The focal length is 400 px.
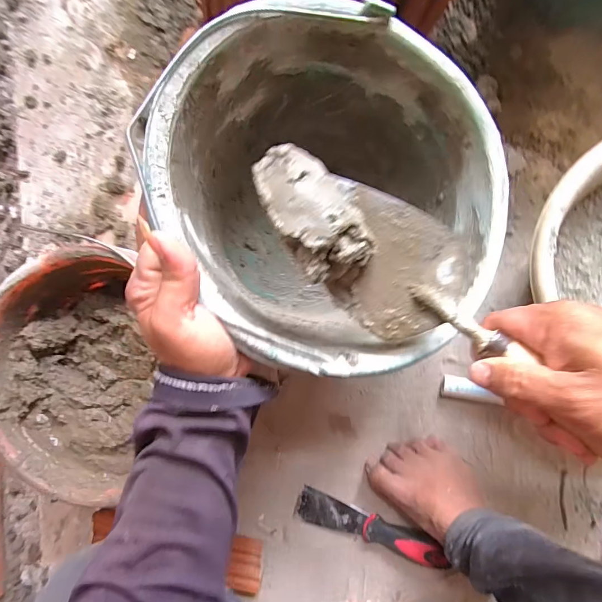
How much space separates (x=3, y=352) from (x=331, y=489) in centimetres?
39.8

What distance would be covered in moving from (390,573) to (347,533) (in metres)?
0.07

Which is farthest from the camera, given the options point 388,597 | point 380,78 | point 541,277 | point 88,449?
point 388,597

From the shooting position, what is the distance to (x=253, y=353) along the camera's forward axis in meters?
0.28

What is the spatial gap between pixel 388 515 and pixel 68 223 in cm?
57.3

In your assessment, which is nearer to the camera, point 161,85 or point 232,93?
point 161,85

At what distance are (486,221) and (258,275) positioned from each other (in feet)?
0.78

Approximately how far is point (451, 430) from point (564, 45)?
1.527 ft

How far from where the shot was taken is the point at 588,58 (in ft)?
1.48

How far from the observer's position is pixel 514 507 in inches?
17.79

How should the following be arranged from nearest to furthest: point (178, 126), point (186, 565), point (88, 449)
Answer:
point (186, 565) < point (178, 126) < point (88, 449)

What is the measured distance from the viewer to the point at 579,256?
341 mm

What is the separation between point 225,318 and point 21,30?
0.59 metres

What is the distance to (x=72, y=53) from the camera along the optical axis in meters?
0.57

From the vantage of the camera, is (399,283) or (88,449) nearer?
(399,283)

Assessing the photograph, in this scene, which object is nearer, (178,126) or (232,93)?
(178,126)

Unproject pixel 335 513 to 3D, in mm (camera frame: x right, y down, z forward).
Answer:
(44, 272, 494)

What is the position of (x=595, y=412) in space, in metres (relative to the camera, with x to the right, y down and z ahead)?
(0.141, 0.053, 0.179)

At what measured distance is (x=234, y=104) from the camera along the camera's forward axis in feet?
1.11

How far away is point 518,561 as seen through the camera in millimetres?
302

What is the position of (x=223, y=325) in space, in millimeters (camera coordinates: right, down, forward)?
(-50, 16, 265)

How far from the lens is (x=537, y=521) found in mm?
450

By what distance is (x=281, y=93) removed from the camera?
358 millimetres
